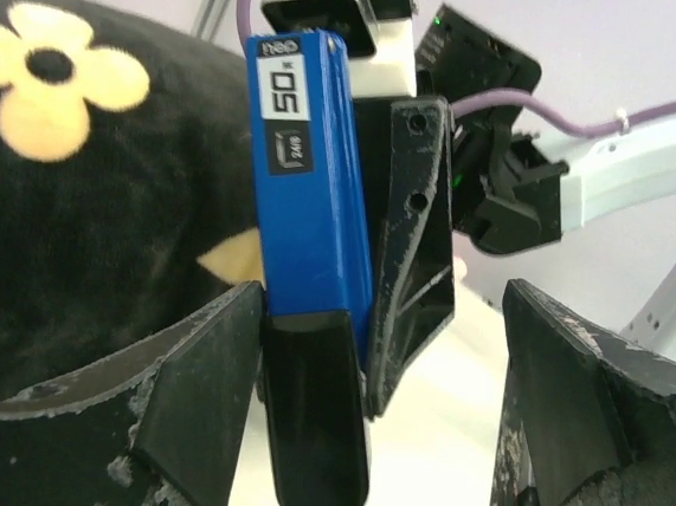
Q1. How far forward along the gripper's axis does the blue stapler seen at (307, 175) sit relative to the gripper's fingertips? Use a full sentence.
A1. Measured along the approach axis, the fingertips are short of the blue stapler seen at (307, 175) by 0.9 inches.

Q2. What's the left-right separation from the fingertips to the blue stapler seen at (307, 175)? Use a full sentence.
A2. The off-center distance of the blue stapler seen at (307, 175) from the gripper centerline is 0.8 inches to the left.

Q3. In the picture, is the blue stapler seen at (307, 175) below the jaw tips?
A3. No.

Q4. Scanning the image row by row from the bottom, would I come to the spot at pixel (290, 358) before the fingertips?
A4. Yes.

